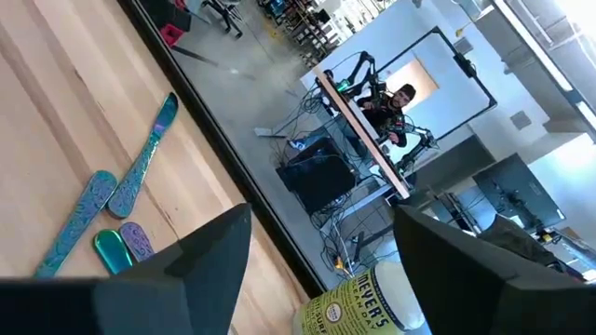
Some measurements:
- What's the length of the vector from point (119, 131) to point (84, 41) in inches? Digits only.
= 5.0
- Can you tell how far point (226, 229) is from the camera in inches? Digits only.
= 3.2
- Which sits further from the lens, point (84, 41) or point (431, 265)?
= point (84, 41)
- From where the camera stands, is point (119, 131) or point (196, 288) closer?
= point (196, 288)
